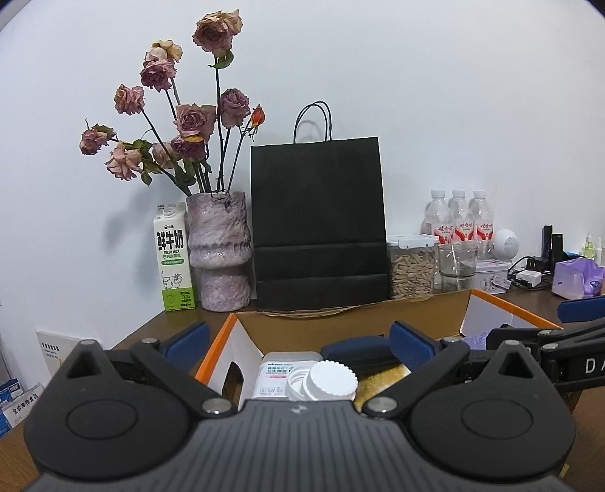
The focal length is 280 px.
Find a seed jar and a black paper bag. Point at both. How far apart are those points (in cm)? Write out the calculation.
Seed jar: at (412, 265), depth ≈ 54.1 cm
Black paper bag: at (320, 223), depth ≈ 54.0 cm
Difference in the image plane ≈ 20.6 cm
Depth difference = 54.1 - 54.0 = 0.1 cm
Distance = √(difference in the image plane² + depth difference²) = √(20.6² + 0.1²) = 20.6 cm
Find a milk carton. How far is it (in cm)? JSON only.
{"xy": [174, 257], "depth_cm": 57.2}
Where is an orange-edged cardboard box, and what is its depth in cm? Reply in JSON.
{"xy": [217, 352], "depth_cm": 24.2}
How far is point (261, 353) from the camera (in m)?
0.35
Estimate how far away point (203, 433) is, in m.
0.05
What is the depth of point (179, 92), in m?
0.61
